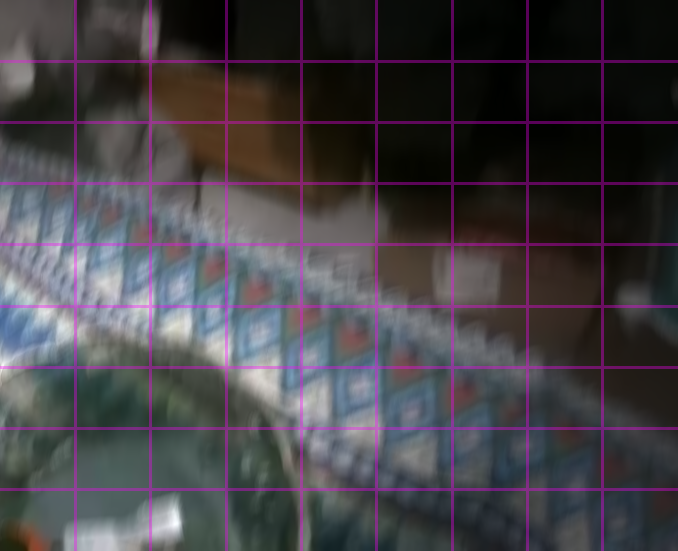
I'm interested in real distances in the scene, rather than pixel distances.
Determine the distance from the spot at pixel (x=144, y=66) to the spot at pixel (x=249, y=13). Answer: Best guess: 384 mm.
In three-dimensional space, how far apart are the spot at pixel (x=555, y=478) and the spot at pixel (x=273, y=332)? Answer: approx 187 mm
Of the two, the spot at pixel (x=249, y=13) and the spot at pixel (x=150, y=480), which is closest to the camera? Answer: The spot at pixel (x=150, y=480), by the look of it.
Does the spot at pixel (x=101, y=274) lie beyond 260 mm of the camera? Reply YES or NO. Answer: YES
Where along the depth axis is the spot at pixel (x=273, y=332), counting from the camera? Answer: Maybe 369 mm.
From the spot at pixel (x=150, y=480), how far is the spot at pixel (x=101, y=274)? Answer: About 163 mm apart.
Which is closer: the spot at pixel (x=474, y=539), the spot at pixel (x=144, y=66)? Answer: The spot at pixel (x=474, y=539) is closer.
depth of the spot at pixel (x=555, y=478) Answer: It's about 273 mm away.
